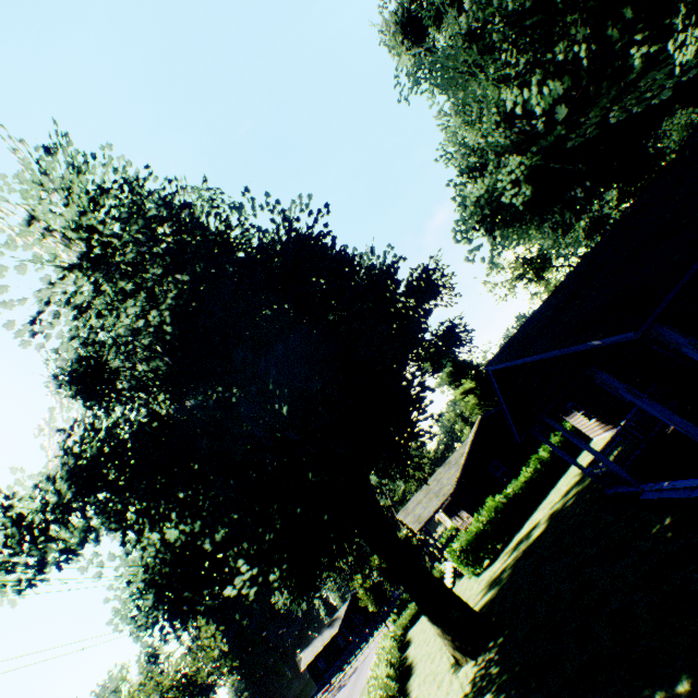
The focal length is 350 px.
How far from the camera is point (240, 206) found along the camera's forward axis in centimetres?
1794

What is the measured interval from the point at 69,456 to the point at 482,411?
42.4 meters

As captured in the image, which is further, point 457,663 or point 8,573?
point 457,663

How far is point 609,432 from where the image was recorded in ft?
67.3

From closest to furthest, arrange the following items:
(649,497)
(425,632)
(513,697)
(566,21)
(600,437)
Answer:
(513,697), (649,497), (566,21), (600,437), (425,632)

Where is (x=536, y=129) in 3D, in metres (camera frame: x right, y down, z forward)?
(10.71, -12.58, 19.98)

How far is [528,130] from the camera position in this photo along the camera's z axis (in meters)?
20.2

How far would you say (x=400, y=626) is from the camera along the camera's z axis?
99.9ft

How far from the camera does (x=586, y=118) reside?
1742cm

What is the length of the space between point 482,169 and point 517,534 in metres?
23.4

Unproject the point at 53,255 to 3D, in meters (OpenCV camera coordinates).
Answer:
(-7.75, -2.45, 9.16)

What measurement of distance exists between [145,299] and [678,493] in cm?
1764

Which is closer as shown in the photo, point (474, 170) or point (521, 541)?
point (521, 541)

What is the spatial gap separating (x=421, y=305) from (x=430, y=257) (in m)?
3.53

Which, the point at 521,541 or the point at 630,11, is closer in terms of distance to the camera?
the point at 630,11

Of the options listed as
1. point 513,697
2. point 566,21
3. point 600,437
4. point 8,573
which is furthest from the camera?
point 600,437

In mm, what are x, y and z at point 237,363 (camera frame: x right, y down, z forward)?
(-2798, 368, 8734)

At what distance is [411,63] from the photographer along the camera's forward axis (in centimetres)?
2720

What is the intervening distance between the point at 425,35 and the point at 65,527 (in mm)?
29207

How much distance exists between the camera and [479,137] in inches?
923

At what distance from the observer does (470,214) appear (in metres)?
21.8

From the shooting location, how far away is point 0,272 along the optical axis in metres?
8.34

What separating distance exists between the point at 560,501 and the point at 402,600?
3188cm
